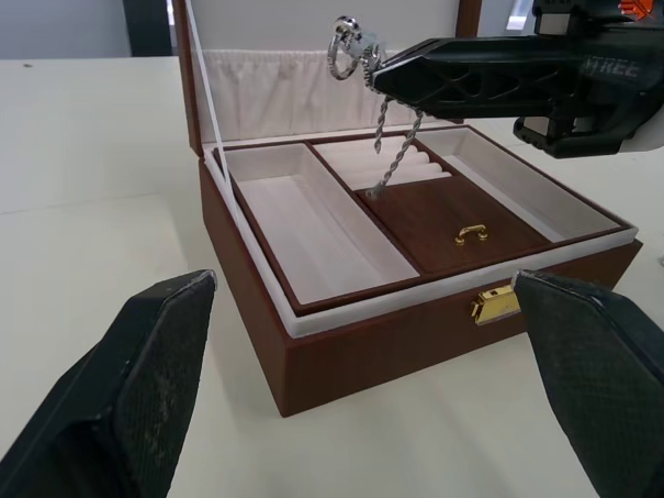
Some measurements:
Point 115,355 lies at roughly 61 mm from the camera.
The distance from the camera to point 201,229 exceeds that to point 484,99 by 156 mm.
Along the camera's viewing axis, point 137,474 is 60 mm out.
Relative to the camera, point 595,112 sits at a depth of 163 mm.
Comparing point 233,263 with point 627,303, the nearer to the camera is point 627,303.
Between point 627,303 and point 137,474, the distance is 81 mm.
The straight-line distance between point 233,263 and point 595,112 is 181 mm.
